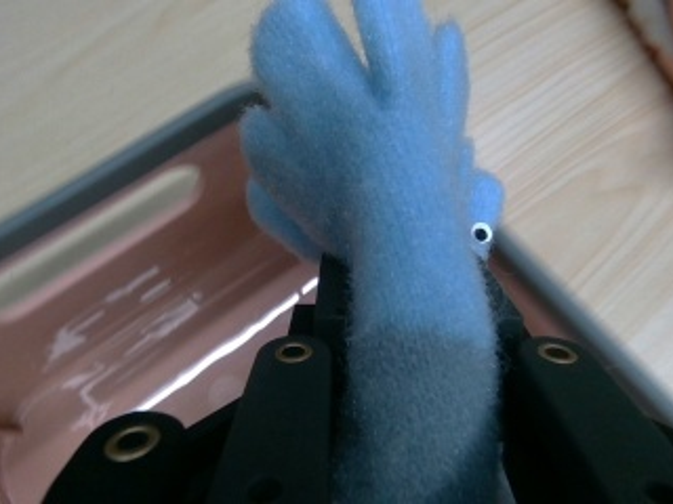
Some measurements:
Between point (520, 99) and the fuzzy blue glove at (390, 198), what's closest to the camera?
That would be the fuzzy blue glove at (390, 198).
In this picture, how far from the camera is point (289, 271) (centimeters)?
Roughly 21.6 centimeters from the viewpoint.
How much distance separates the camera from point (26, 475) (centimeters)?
Point (26, 475) sits about 18.9 centimeters away.
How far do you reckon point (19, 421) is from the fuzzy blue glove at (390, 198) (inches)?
Roughly 7.8 inches in a straight line.
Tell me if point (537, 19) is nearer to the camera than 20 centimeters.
no
